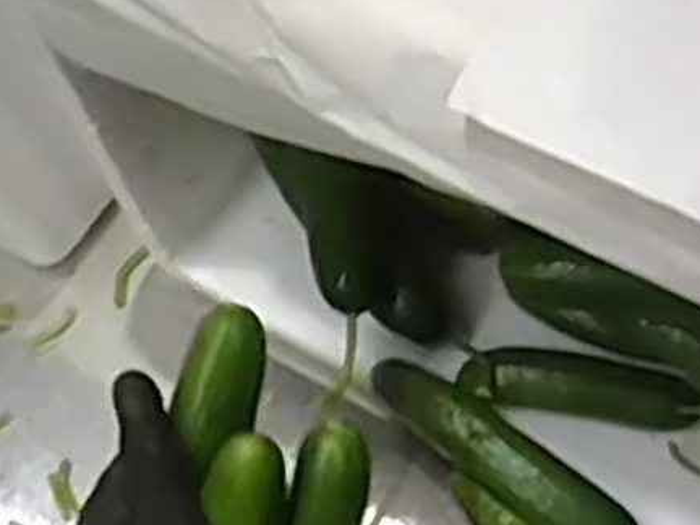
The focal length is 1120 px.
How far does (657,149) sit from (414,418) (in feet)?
0.884

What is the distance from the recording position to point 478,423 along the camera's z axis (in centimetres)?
49.2

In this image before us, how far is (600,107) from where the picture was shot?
0.273 meters

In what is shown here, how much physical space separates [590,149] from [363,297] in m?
0.237

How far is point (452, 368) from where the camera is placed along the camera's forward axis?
519mm

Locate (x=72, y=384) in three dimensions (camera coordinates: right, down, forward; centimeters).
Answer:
(-13.0, 6.2, 58.2)

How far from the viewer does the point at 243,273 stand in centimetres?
56.9

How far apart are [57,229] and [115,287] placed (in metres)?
0.043

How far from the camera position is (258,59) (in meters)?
0.314

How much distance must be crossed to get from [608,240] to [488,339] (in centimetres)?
25.4

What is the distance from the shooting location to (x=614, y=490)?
0.488 metres

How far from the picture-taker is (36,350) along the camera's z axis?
59.3 cm

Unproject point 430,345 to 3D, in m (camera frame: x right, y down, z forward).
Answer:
(0.039, 0.039, 0.527)

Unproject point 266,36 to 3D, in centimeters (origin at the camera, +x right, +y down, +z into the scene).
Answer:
(-1.9, -5.8, 31.2)

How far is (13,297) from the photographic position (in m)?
0.608

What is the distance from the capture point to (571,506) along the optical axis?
0.477 meters

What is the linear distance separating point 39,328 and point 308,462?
0.239 m
